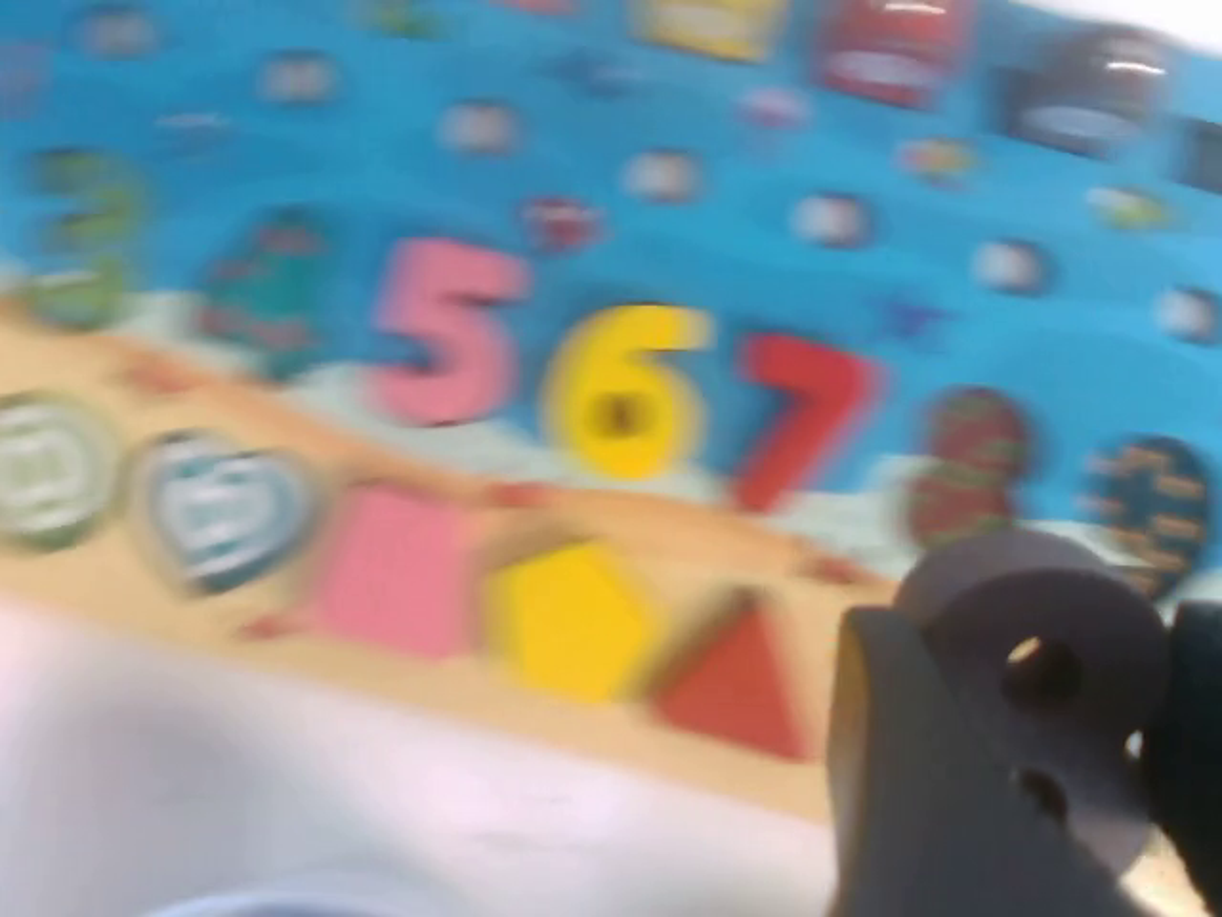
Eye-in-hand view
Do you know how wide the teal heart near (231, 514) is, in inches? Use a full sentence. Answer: The teal heart near (231, 514) measures 1.4 in across.
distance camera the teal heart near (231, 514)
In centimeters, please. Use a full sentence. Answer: In this image, the depth of the teal heart near (231, 514) is roughly 25.7 cm.
